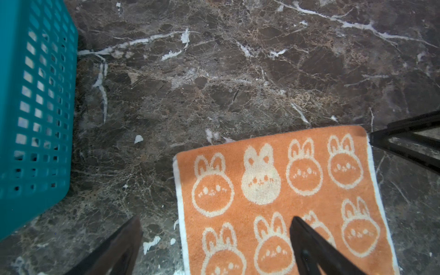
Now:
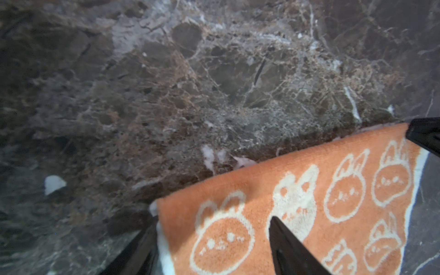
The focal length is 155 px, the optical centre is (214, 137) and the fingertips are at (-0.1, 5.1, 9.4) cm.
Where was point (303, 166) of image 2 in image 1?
[259, 143]
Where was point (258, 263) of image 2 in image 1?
[239, 215]
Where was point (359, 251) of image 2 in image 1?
[334, 228]
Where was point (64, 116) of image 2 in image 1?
[148, 111]
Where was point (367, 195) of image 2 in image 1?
[325, 176]
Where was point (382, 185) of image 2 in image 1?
[339, 170]
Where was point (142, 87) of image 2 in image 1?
[180, 100]
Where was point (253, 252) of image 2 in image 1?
[235, 204]
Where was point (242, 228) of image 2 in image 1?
[225, 182]
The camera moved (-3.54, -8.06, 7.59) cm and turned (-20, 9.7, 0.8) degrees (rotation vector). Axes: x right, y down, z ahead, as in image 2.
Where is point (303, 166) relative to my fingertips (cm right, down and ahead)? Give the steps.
Same point in image 1: (259, 143)
Lens distortion: small
Corrected for the turn = (259, 143) rotated by (20, -9.7, -0.8) degrees = (233, 87)
Shift in y = 87 − 166 = -79 px
Pixels from centre = 87 − 137 = -50 px
Depth = (focal length × move down − pixels from centre × move ahead) / shift = (155 × (-8.06) − (-50) × 7.59) / (-79) = (-1249.3 − (-379.5)) / (-79) = -869.8 / (-79) = 11.0 cm
Right of the camera ≈ 6.4 cm
Down from the camera ≈ 1.9 cm
Offset = (right, down, depth) − fingertips = (6.4, 1.9, 11.0) − (-0.1, 5.1, 9.4) = (6.5, -3.2, 1.6) cm
Is that point where the fingertips would close? no
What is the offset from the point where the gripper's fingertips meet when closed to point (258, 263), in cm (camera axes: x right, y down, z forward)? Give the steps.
Same point in image 1: (239, 215)
Lens distortion: small
Corrected for the turn = (239, 215) rotated by (20, -9.7, -0.8) degrees = (212, 154)
Shift in y = 154 − 263 = -109 px
Pixels from centre = 154 − 137 = 17 px
Depth = (focal length × move down − pixels from centre × move ahead) / shift = (155 × (-8.06) − 17 × 7.59) / (-109) = (-1249.3 − 129.03) / (-109) = -1378.33 / (-109) = 12.6 cm
Right of the camera ≈ 3.7 cm
Down from the camera ≈ 9.6 cm
Offset = (right, down, depth) − fingertips = (3.7, 9.6, 12.6) − (-0.1, 5.1, 9.4) = (3.8, 4.5, 3.2) cm
Is that point where the fingertips would close? no
